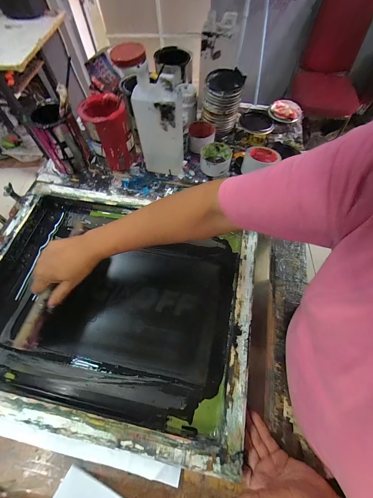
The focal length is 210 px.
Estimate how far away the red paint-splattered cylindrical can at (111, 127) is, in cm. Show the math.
Edges: (91, 94), (129, 168)
True size ~ 21.7 cm
Size in the image = sqrt((129 - 91)**2 + (168 - 94)**2) = 83 px
Depth = focal length * true size / size in the image = 210 * 21.7 / 83 = 54.9 cm
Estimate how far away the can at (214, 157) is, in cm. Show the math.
Edges: (215, 141), (215, 177)
True size ~ 9.8 cm
Size in the image = 177 - 141 = 36 px
Depth = focal length * true size / size in the image = 210 * 9.8 / 36 = 57.2 cm
